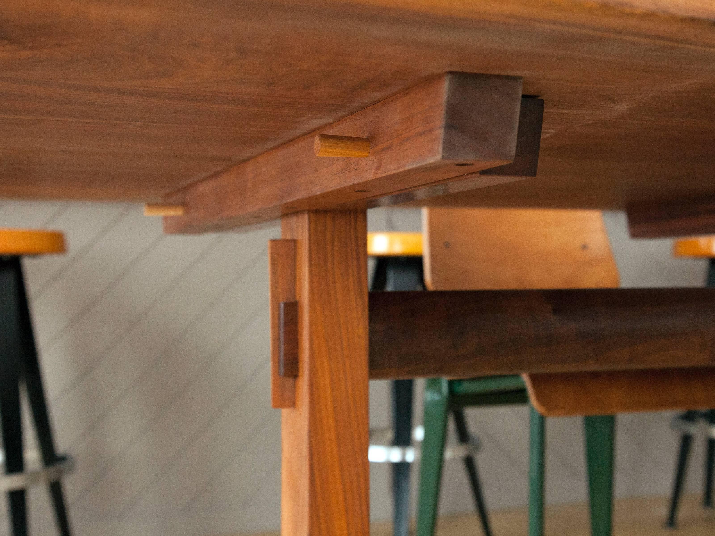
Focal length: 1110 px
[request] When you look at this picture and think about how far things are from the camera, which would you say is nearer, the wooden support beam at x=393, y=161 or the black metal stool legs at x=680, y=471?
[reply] The wooden support beam
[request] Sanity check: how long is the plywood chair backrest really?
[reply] About 1.3 feet
